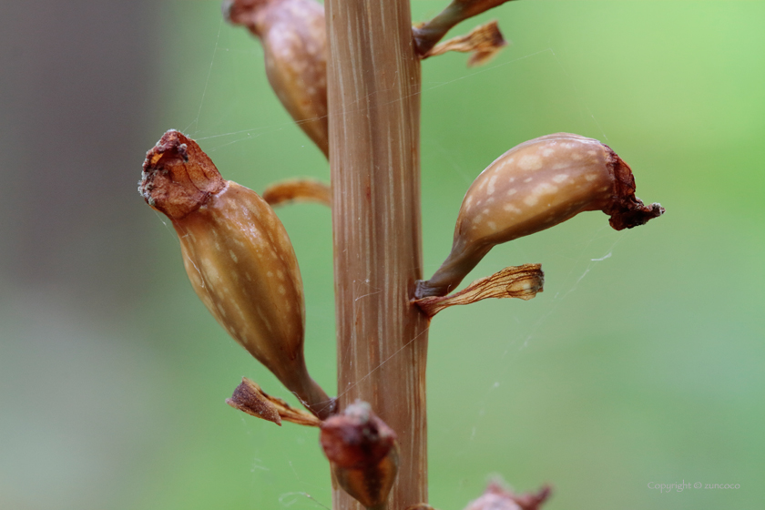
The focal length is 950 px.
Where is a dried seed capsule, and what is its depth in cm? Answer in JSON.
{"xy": [234, 259], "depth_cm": 4.8}
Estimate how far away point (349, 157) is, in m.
0.051
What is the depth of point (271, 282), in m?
0.049
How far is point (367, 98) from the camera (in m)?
0.051
